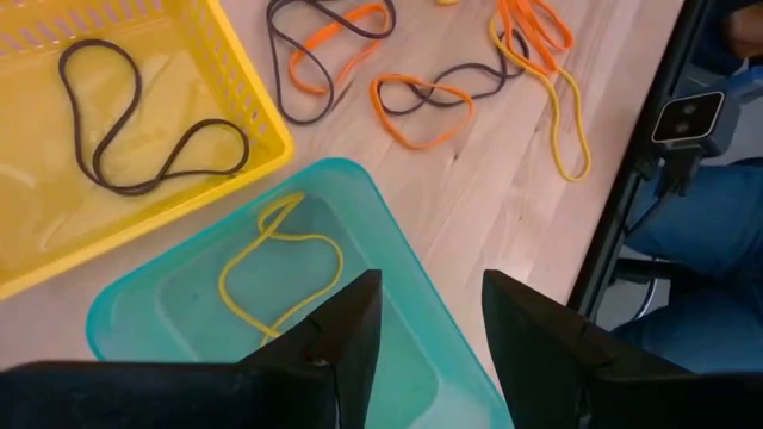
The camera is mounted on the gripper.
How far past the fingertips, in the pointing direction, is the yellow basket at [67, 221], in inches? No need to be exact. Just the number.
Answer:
3
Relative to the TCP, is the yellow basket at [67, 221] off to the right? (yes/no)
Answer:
No.
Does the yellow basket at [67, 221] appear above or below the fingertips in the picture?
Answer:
Above.
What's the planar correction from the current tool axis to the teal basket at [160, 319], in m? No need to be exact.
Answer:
0.13 left, 0.07 down
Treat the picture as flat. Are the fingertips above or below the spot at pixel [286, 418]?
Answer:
Above.
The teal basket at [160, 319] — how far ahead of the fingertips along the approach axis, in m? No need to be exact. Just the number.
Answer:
0.08
